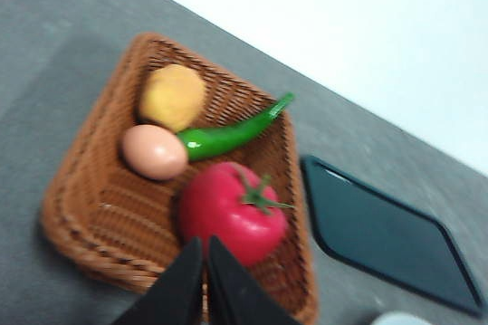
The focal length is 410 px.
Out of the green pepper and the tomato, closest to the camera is the tomato.
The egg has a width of 58 mm.
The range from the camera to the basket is 301 mm.
